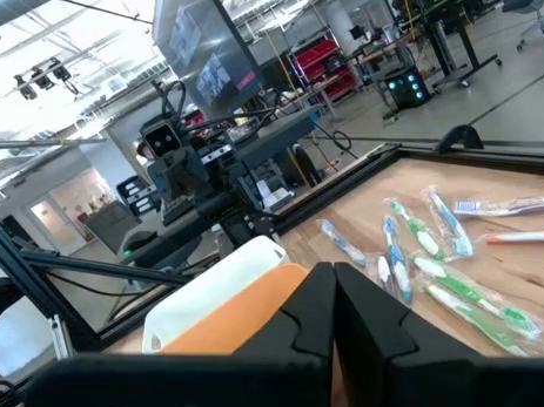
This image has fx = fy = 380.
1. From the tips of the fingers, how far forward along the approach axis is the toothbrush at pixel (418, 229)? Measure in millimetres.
355
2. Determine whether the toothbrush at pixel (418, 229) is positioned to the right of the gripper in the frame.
yes
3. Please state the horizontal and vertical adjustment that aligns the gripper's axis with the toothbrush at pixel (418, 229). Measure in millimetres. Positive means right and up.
[146, -135]
